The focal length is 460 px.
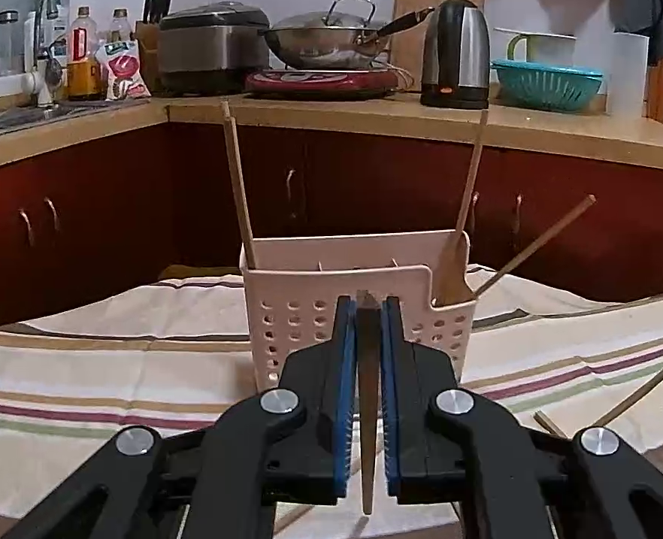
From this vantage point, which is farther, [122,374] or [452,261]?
[122,374]

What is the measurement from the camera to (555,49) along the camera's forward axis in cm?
90.4

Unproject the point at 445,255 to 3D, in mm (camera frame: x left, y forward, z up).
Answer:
(-98, 394, 11)

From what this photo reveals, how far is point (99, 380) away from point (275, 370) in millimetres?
193

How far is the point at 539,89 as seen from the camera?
903 millimetres

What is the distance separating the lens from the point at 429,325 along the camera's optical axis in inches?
14.11

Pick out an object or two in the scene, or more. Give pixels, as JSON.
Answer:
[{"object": "thin chopstick", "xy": [367, 412]}]

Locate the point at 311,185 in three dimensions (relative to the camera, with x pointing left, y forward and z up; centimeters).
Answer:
(3.9, 88.4, 16.2)

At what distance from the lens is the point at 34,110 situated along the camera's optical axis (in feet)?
3.17

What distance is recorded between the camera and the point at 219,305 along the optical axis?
575 mm

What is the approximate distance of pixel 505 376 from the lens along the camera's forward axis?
1.409 ft

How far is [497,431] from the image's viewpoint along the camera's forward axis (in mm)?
70

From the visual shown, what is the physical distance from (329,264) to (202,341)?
0.20 metres

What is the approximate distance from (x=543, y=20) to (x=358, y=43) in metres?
0.55

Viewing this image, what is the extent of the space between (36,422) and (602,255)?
0.85 metres

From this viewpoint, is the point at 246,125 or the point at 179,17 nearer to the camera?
the point at 246,125

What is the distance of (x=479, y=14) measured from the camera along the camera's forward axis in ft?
2.62

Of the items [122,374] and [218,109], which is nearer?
[122,374]
